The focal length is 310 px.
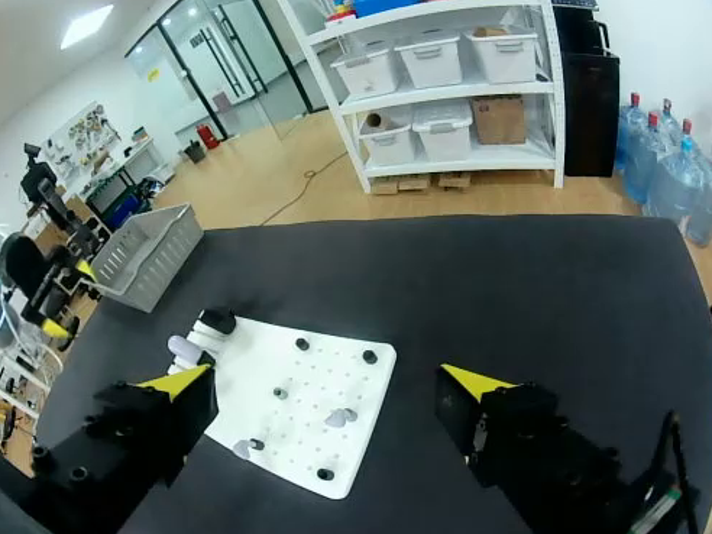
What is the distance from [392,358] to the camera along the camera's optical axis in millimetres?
286

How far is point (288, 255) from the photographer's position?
45.2 cm

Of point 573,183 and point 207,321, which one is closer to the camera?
point 207,321

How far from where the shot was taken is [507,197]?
1.443 m

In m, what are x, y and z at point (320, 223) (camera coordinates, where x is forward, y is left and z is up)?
(0.481, 0.056, 0.069)

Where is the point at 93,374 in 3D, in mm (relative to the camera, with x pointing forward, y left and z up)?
(426, 534, -225)

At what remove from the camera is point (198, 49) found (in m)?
2.944

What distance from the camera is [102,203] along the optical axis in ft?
9.324

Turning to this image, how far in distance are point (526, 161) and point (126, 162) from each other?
4.396 meters

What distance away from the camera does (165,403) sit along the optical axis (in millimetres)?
64

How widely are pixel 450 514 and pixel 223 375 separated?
292 millimetres

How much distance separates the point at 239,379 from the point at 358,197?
5.443ft

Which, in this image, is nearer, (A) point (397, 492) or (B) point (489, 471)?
(B) point (489, 471)

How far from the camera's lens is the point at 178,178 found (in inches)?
146.97

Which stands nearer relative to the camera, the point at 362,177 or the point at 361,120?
the point at 361,120

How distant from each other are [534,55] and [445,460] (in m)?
1.436

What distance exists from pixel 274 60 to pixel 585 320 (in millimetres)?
3854

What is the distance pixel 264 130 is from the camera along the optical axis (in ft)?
11.839

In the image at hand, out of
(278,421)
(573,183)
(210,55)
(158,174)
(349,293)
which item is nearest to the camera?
(278,421)

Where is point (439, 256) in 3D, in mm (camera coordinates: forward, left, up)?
(354, -98, 12)

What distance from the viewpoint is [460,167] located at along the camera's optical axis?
152.7 centimetres

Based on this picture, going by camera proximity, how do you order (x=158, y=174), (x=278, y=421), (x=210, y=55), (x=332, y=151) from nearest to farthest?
(x=278, y=421)
(x=332, y=151)
(x=210, y=55)
(x=158, y=174)

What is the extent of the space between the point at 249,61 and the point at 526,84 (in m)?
2.686
